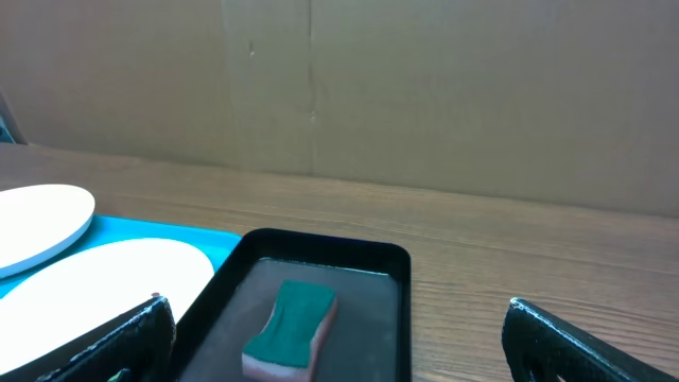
**Question:** Would the sponge need to move right or left in this photo to end up aligned with the gripper?
A) left B) right
**Answer:** B)

**Question:** If the goal is to move the gripper toward the black tray at (362, 266), is the correct sideways direction left or right?
A) left B) right
**Answer:** B)

**Question:** Down or up — which way should the gripper shift in the frame to retreat from the sponge?
A) up B) down
**Answer:** A)

**Question:** In the image, to move the sponge to the black tray at (362, 266), is the direction down or up?
A) down B) up
**Answer:** B)

**Question:** Would the fingertips move past the sponge with the gripper advancing 20 cm?
A) Yes B) No
**Answer:** A)

**Question:** Would going 10 cm forward take the gripper's fingertips beyond the black tray at (362, 266)?
A) Yes B) No
**Answer:** B)

